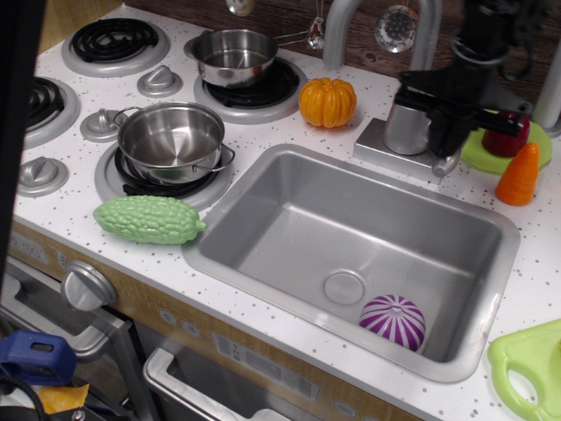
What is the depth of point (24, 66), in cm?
14.1
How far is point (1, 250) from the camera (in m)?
0.165
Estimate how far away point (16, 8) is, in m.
0.132
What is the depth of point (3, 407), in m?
0.272
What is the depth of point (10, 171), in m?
0.154
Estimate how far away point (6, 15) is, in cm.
13.2
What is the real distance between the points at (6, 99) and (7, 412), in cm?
19.5
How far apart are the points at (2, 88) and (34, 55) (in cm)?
1.2
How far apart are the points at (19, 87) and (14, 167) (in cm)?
2.4
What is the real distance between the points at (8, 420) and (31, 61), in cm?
20.4
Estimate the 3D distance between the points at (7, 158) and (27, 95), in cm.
1.9
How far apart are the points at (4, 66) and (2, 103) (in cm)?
1.0
